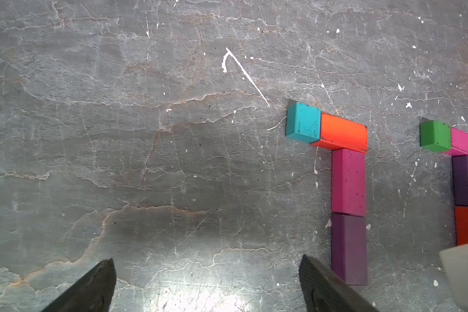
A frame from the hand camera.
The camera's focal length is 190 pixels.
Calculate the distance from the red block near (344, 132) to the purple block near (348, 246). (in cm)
~10.4 cm.
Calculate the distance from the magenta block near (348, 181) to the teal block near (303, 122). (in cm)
~7.2 cm.
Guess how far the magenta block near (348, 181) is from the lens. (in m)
~0.193 m.
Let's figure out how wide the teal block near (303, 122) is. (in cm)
~3.4 cm.
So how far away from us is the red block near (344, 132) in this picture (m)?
~0.199 m.
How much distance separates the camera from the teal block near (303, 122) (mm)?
~189 mm.
